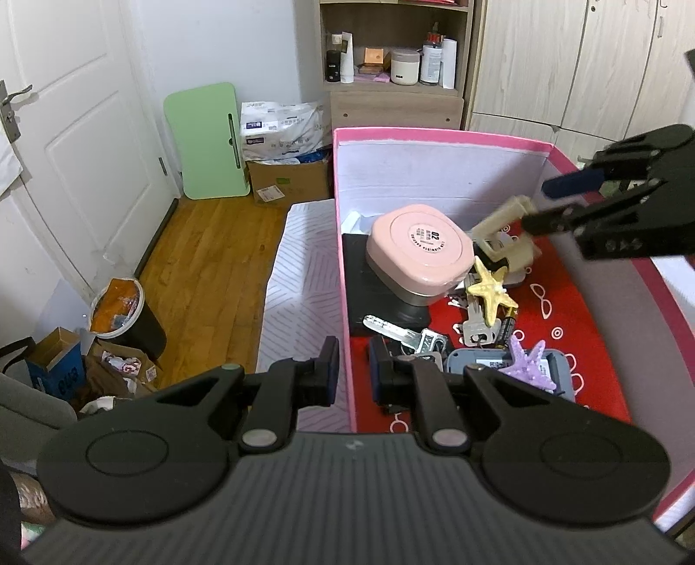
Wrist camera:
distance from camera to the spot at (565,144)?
About 102.3 centimetres.
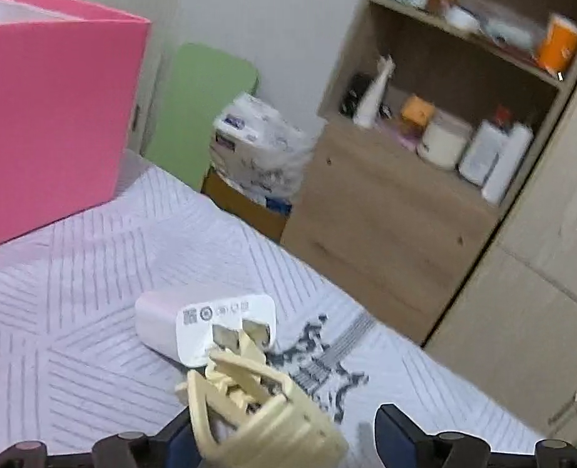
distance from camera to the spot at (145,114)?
About 179.9 centimetres.
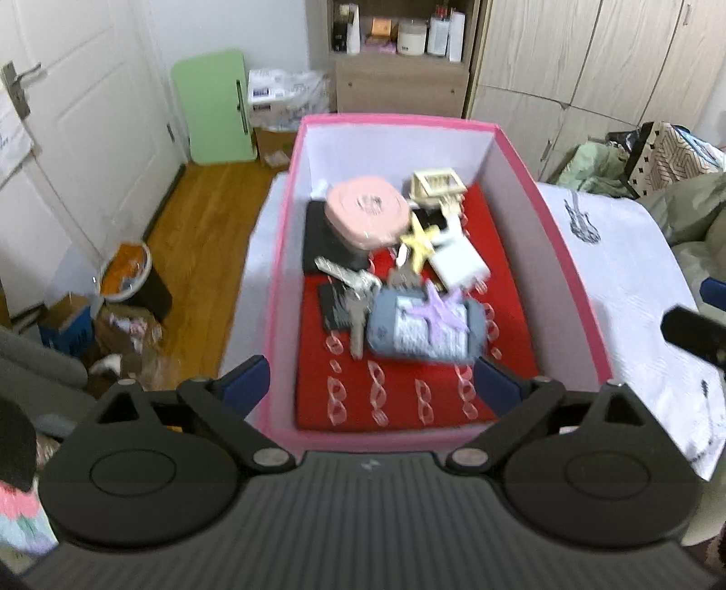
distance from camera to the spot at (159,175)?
About 135.8 centimetres.
